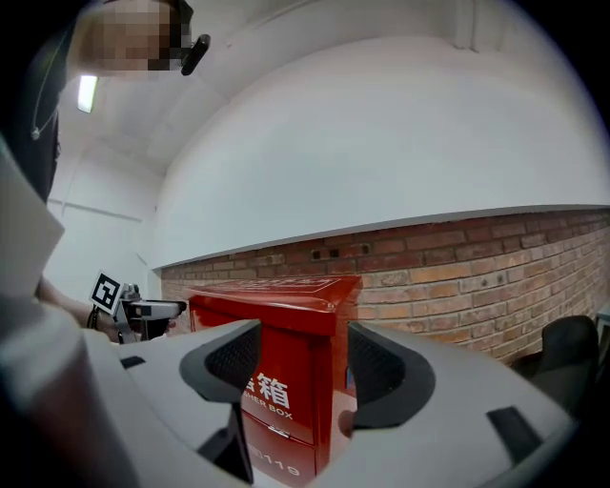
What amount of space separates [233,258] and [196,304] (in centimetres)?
59.9

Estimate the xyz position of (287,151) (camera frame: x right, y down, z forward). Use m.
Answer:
(-0.077, -0.411, 0.563)

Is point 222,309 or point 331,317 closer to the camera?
point 331,317

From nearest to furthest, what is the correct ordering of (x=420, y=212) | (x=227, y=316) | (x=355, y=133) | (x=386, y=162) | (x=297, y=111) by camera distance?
(x=227, y=316), (x=420, y=212), (x=386, y=162), (x=355, y=133), (x=297, y=111)

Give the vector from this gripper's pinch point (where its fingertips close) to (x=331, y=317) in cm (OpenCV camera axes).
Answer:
(2.9, 0.8, 0.5)

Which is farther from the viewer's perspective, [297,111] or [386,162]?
[297,111]

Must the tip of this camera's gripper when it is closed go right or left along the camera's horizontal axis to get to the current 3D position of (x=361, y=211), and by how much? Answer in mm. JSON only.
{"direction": "right", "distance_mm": 175}

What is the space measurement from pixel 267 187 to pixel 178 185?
4.602 ft

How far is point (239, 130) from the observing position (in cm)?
78.7

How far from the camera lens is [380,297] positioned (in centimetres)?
45.9

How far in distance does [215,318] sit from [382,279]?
1.629ft

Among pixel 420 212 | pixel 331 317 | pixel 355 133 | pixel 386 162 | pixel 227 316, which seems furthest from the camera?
pixel 355 133

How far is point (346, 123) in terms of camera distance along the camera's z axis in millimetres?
461

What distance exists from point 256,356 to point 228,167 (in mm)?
963

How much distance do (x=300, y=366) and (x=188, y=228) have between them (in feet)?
3.850

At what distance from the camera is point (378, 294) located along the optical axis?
0.463m

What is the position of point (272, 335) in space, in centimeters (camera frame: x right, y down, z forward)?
(-3.7, 10.1, 14.4)

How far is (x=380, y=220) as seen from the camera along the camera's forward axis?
1.237 ft

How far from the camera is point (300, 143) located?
1.768ft

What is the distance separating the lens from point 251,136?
0.706 metres

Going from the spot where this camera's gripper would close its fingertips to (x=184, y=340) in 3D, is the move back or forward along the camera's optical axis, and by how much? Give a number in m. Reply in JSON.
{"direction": "back", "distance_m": 0.051}

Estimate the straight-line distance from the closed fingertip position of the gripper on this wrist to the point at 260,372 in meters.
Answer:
0.124

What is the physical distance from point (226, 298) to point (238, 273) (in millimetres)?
644

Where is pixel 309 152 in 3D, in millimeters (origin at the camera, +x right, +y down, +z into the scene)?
(17, -369, 513)

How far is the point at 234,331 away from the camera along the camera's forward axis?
0.260ft

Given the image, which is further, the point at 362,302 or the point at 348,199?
the point at 362,302

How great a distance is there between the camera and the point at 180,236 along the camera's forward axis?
0.946 metres
